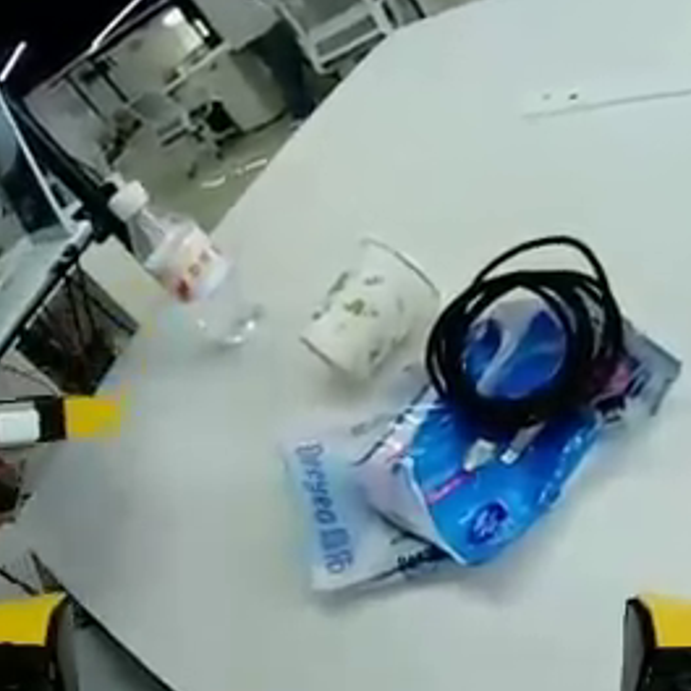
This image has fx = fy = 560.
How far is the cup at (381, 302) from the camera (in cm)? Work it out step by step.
Real size ≈ 8.4 cm
Opposite edges: (336, 367), (411, 260)
Apparent size = sqrt((411 - 336)^2 + (367 - 260)^2) = 131 px
Depth = focal length * real size / apparent size = 560 * 8.4 / 131 = 35.9 cm
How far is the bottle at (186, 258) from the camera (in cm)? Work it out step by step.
Real size ≈ 5.6 cm
Opposite edges: (160, 282), (209, 238)
Apparent size = sqrt((209 - 160)^2 + (282 - 238)^2) = 66 px
Depth = focal length * real size / apparent size = 560 * 5.6 / 66 = 47.5 cm
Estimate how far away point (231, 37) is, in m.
3.438
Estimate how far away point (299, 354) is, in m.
0.448
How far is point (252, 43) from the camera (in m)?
3.416
